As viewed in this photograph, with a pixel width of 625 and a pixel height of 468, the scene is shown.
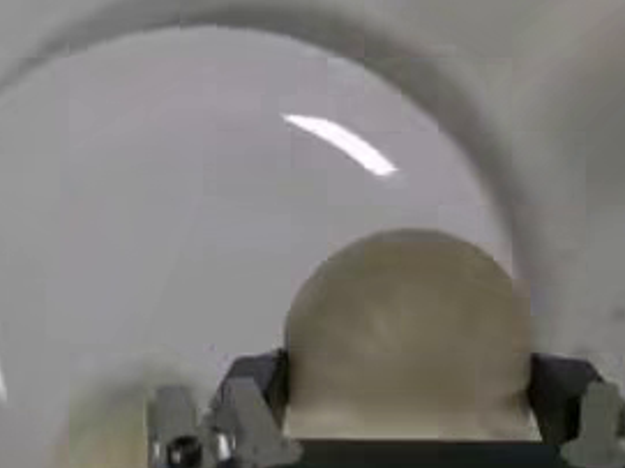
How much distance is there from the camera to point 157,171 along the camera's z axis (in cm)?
38.4

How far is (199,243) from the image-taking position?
15.49 inches

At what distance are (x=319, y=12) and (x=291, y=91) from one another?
4.5cm

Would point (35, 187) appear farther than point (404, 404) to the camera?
Yes

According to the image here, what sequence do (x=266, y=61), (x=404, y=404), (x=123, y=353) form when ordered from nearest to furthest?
(x=404, y=404) < (x=266, y=61) < (x=123, y=353)

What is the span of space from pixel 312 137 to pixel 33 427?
0.696 ft

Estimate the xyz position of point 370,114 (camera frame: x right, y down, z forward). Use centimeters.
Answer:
(2.9, -5.9, 36.6)

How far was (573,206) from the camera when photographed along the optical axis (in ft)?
1.31

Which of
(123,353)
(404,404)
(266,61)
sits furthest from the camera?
(123,353)

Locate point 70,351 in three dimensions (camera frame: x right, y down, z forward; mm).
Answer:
(-124, 60, 406)

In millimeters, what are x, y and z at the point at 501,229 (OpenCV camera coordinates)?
(98, -3, 385)

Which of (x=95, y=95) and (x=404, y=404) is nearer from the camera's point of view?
(x=404, y=404)

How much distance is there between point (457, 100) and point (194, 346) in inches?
7.43

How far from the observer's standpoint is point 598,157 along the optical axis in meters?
0.39

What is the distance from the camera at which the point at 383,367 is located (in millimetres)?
215

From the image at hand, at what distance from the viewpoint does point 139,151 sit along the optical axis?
38.1 centimetres

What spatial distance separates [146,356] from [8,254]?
0.09 metres

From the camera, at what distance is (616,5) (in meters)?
0.38

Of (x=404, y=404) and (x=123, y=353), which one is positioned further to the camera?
(x=123, y=353)

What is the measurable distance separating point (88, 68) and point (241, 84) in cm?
7.1

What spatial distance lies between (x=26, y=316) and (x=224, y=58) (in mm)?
168

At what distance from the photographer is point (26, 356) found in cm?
40.5

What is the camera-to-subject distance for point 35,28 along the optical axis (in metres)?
0.38
